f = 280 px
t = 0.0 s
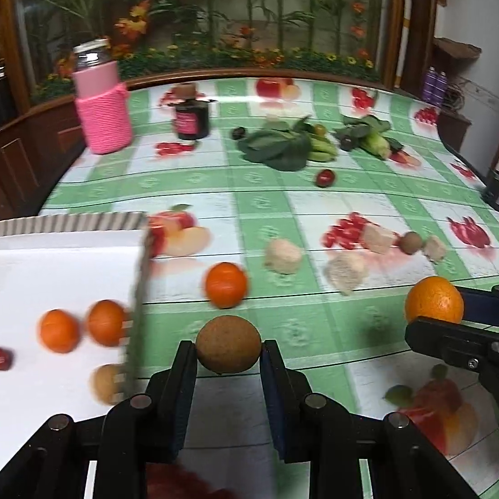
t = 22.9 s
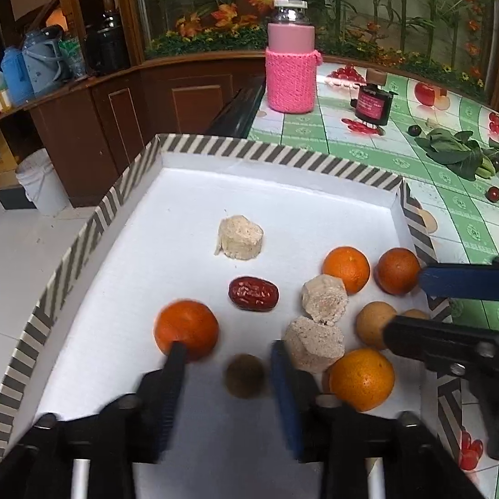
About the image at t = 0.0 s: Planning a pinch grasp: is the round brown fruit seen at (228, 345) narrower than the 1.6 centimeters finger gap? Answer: no
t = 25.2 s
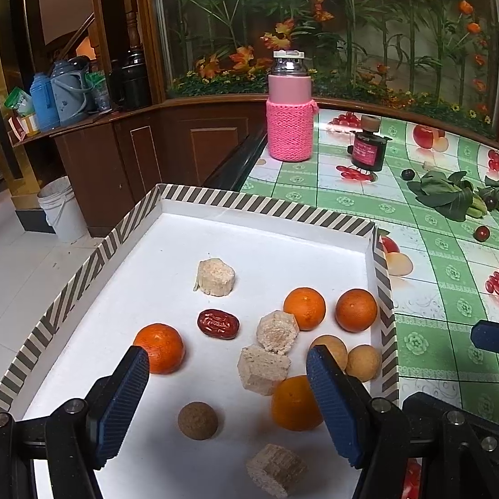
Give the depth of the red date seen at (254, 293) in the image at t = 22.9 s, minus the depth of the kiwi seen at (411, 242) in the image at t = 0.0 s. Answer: -7.2 centimeters
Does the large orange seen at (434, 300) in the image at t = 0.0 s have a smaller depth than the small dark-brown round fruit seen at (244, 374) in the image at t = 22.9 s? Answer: yes
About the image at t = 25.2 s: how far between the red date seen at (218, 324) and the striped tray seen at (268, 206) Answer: about 13.0 centimeters
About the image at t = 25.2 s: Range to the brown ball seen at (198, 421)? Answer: about 13.8 centimeters
